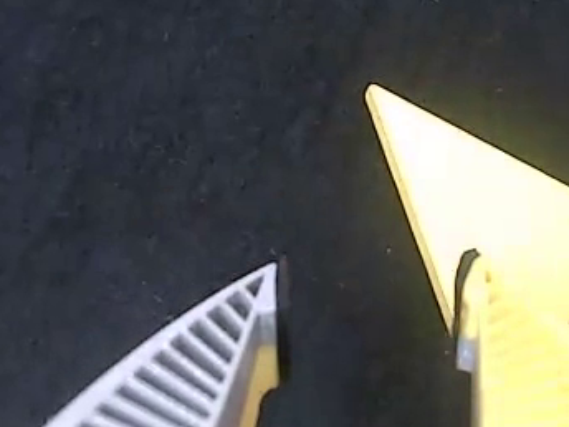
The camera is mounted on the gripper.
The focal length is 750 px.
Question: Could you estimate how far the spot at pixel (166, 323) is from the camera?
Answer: 0.175 metres

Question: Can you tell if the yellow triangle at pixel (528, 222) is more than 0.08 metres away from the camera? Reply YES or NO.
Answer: YES

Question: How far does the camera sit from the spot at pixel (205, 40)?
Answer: 0.191 metres

